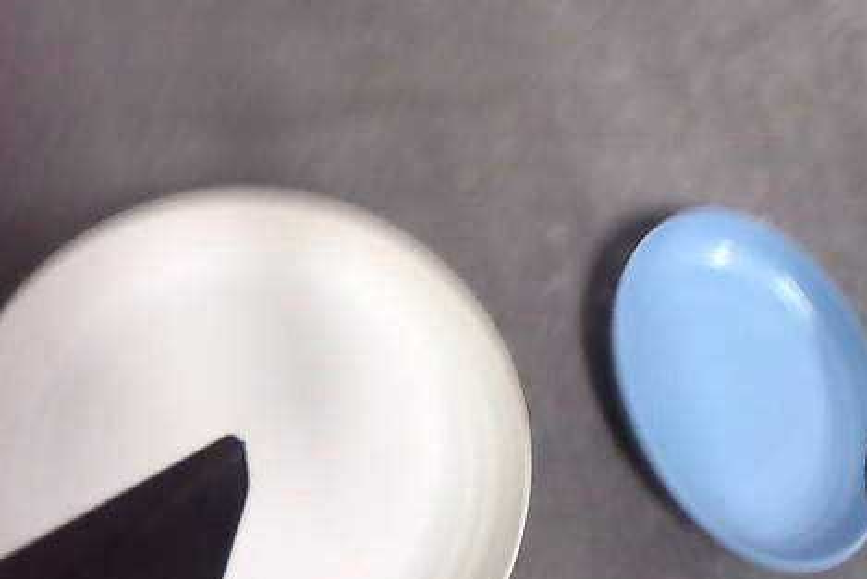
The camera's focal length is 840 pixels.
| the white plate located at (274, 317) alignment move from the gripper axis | left: 11.9 cm and down: 7.5 cm |
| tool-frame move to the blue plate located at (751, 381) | right: 10.7 cm, down: 16.4 cm and forward: 31.5 cm |
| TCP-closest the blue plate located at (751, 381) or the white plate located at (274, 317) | white plate |
